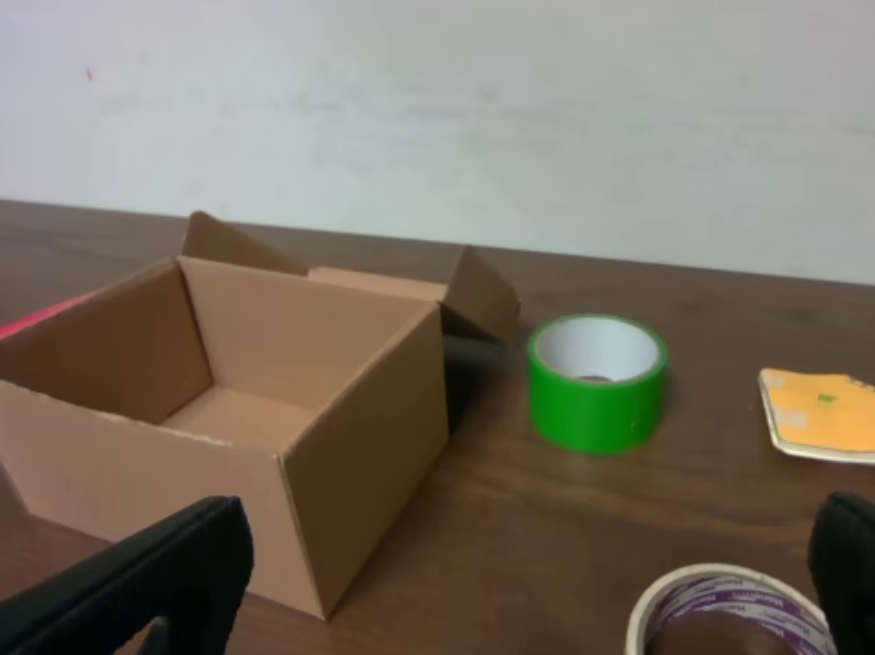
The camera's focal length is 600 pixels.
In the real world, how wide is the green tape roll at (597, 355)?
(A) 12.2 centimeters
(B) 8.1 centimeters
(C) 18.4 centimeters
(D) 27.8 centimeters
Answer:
B
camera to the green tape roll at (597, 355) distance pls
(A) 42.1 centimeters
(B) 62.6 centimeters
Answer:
A
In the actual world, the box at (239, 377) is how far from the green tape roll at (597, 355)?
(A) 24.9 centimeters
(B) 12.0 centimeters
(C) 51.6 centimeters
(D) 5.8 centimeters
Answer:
A
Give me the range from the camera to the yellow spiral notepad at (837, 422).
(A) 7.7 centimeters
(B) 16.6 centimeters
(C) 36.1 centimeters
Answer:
C
